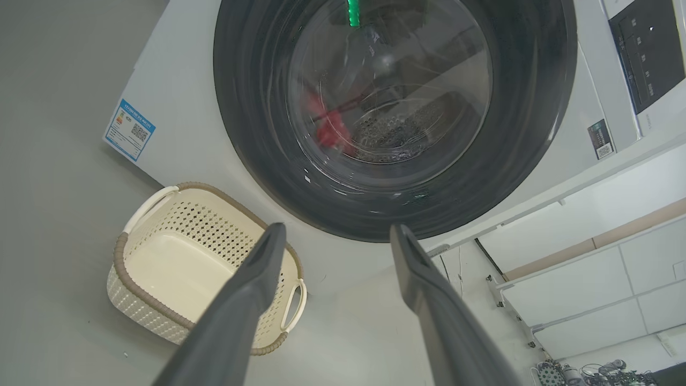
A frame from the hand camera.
Ranking the spot at pixel (599, 323) and the spot at pixel (353, 304) by depth, the farther comes out as the spot at pixel (599, 323).
The camera sees the spot at pixel (283, 155) at a depth of 42 cm.
Along the camera's viewing axis, the spot at pixel (333, 362) is 74 cm out.
Measured point to point, the spot at pixel (283, 155) and the spot at pixel (601, 99) are 44 cm apart.
Looking through the camera, the spot at pixel (601, 99) is about 32 cm away.
